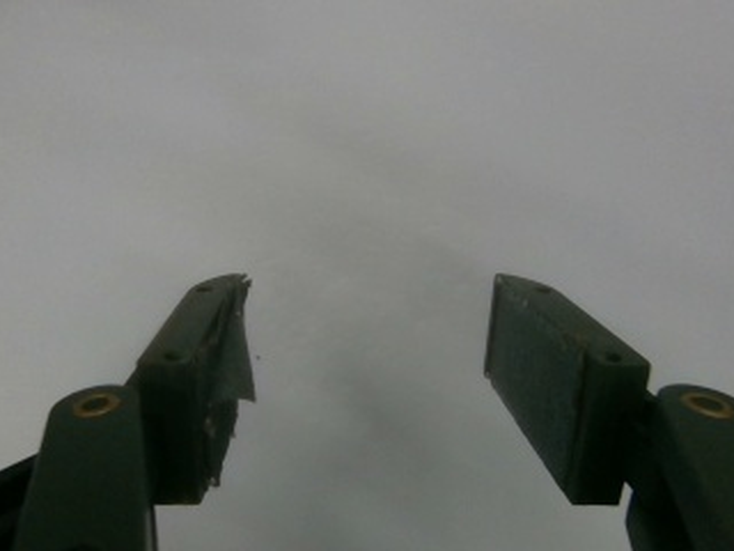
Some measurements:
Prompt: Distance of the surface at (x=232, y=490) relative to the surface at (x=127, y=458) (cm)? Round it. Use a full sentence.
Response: A straight line from the surface at (x=127, y=458) to the surface at (x=232, y=490) would be 9 centimetres long.

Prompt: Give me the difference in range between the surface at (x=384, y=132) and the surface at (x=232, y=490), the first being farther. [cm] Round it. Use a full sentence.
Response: From the viewpoint, the surface at (x=384, y=132) is farther than the surface at (x=232, y=490) by approximately 4 centimetres.

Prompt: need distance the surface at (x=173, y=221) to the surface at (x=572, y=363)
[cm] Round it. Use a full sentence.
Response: As the crow flies, the surface at (x=173, y=221) to the surface at (x=572, y=363) is 12 centimetres.

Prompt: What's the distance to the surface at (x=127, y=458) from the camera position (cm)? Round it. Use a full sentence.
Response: The surface at (x=127, y=458) appears at a camera distance of 5 centimetres.

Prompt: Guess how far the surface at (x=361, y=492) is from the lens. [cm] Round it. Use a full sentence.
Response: From the lens, the surface at (x=361, y=492) is about 14 centimetres away.

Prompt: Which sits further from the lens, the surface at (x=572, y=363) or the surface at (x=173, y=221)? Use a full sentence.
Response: As for the surface at (x=173, y=221) and the surface at (x=572, y=363), the farther away is the surface at (x=173, y=221).

